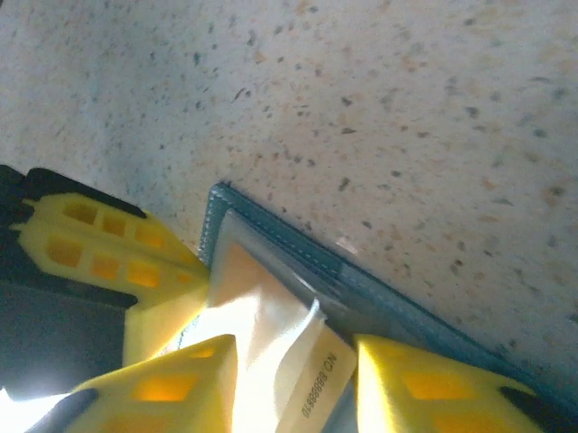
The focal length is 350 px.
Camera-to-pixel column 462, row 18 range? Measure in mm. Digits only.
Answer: 74
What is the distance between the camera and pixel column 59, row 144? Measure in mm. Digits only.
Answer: 211
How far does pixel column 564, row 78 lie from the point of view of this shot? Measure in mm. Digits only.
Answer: 65
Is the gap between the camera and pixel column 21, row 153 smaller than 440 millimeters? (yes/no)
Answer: Yes
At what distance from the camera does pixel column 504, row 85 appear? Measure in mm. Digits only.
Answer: 71
